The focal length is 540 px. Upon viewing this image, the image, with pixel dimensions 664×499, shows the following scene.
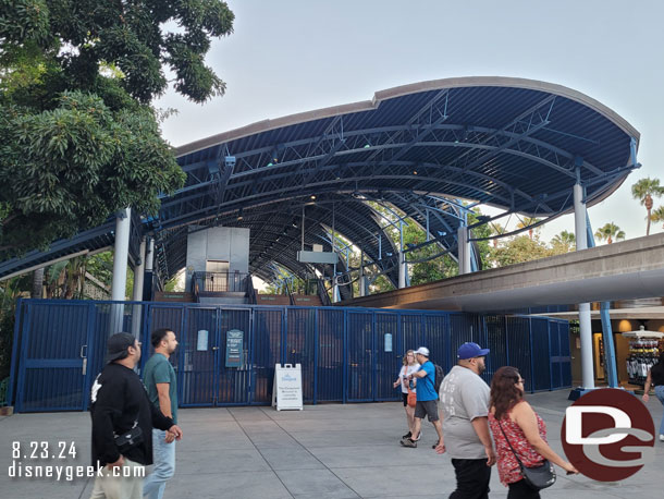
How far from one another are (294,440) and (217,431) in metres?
1.68

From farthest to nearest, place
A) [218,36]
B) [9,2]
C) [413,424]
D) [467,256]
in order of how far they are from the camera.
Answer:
[467,256] > [218,36] > [413,424] > [9,2]

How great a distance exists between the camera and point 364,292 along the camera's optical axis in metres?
41.2

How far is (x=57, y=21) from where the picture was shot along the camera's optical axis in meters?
9.23

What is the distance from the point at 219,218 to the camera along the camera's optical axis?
34.6 m

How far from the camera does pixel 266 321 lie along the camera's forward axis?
1455 centimetres

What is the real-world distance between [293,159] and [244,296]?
761 cm

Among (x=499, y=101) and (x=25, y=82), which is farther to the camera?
(x=499, y=101)

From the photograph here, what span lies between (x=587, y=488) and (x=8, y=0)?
9854mm

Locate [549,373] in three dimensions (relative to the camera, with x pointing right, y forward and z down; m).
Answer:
(7.71, 19.31, 4.39)

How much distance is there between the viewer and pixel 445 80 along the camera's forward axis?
57.1 ft

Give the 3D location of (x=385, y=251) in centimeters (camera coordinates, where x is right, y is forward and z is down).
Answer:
(403, 4072, 12)

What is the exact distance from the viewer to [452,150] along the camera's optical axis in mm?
24578

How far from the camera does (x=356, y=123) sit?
20.5 metres

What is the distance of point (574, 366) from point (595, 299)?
54.5ft

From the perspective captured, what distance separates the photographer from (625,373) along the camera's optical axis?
25.0 m

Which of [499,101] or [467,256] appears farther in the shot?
[467,256]

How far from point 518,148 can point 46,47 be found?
19111 millimetres

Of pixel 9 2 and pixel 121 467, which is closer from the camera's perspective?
pixel 121 467

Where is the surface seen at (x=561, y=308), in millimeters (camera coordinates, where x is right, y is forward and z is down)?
(8453, 20062, 2189)

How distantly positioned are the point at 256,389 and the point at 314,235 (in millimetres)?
33113

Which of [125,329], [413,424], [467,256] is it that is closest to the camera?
[413,424]

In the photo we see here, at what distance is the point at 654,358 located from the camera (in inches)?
859
